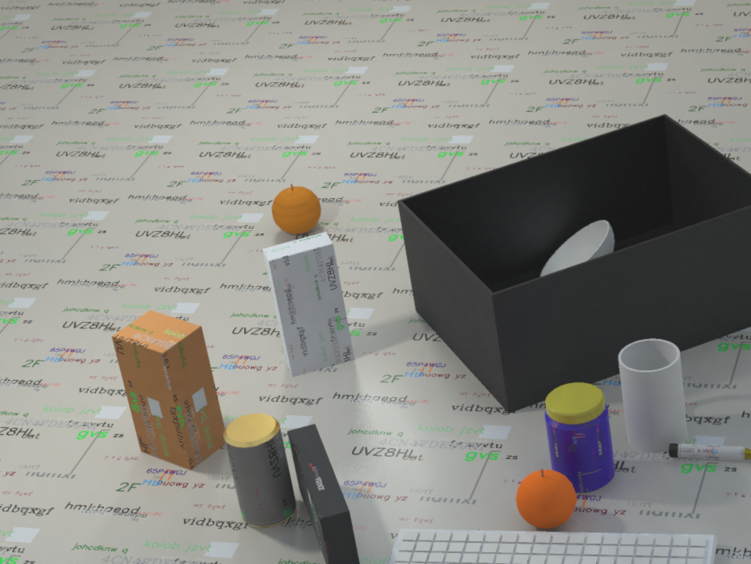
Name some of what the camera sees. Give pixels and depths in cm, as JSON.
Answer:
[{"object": "can", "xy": [260, 470], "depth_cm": 232.9}]

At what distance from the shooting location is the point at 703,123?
310.9cm

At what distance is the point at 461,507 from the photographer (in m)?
2.349

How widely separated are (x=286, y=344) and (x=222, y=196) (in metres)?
0.572

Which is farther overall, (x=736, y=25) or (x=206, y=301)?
(x=736, y=25)

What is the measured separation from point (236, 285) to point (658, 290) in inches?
26.30

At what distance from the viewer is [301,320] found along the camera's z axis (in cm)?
261.9

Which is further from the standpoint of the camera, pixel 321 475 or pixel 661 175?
pixel 661 175

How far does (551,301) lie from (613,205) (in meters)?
0.383

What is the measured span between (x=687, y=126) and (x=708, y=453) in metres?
0.883

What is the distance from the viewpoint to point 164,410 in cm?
247.3

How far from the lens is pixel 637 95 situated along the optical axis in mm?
3231

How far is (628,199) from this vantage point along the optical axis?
280.2 centimetres

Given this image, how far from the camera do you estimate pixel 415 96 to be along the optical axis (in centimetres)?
335.6

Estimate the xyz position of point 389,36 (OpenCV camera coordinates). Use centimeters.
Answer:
(2.4, -43.5, 359.5)

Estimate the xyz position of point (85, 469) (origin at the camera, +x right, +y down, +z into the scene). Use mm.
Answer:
(-363, 235, 2539)

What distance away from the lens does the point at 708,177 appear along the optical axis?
2695 mm

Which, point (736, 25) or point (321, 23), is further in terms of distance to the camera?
point (321, 23)
